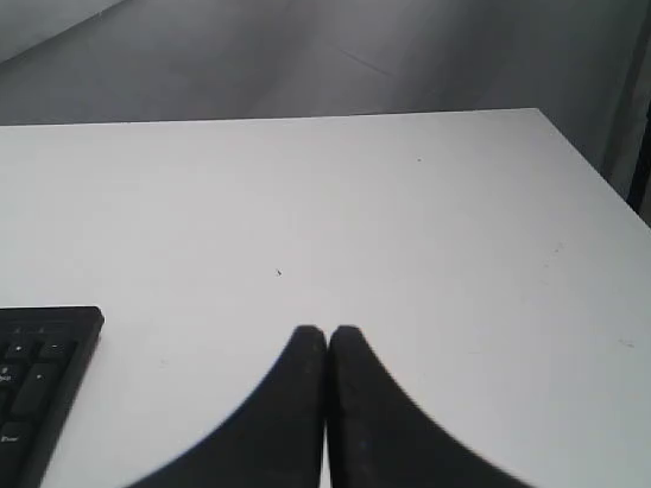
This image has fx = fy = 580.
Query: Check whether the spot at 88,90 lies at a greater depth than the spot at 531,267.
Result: yes
